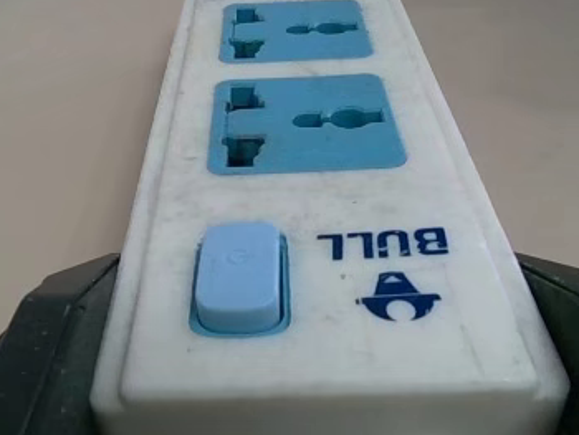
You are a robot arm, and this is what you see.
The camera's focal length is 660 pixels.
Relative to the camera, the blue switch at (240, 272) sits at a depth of 0.084 metres.
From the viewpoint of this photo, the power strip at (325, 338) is 0.079 metres away.
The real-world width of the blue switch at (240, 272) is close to 0.011 metres.
